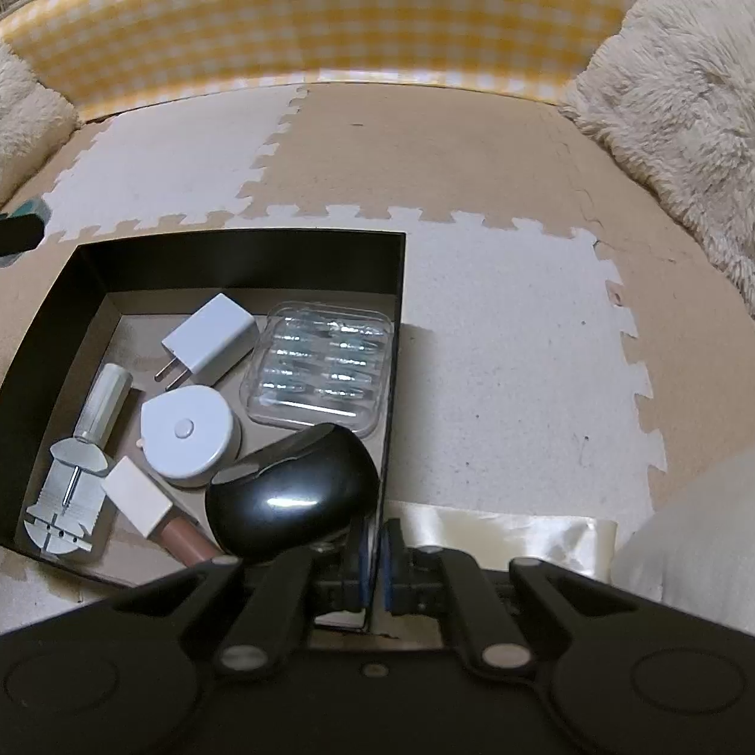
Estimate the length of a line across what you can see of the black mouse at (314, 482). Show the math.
Actual size ≈ 7.7 cm
Endpoints: (211, 528), (371, 458)
Size in the image = √((371 − 211)² + (528 − 458)²) = 175 px
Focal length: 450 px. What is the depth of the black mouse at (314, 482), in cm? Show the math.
Distance = focal length × actual size / size in the image = 450 × 7.7 / 175 = 19.8 cm
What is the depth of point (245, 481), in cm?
18.4
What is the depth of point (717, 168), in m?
0.251
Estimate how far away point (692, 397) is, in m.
0.242
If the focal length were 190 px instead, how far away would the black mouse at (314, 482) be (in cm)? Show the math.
Distance = focal length × actual size / size in the image = 190 × 7.7 / 175 = 8.4 cm
